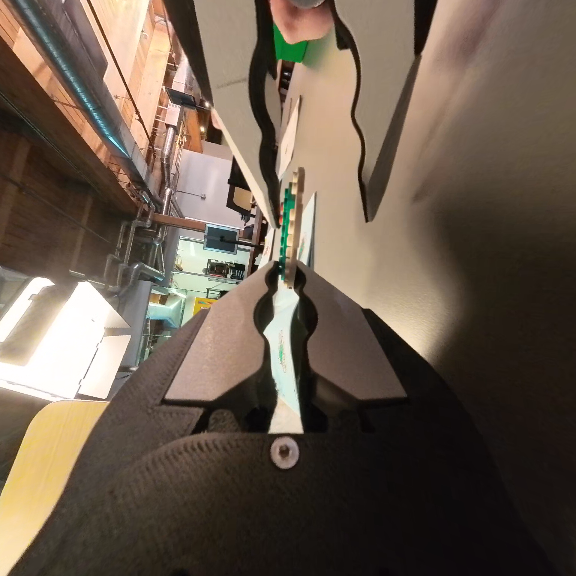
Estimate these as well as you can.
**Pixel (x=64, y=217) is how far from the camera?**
3446 mm

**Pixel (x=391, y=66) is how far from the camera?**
88 mm

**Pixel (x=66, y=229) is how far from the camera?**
3483 mm

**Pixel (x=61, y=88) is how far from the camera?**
2772 mm

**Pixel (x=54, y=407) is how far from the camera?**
414 mm

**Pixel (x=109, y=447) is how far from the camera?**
54 mm

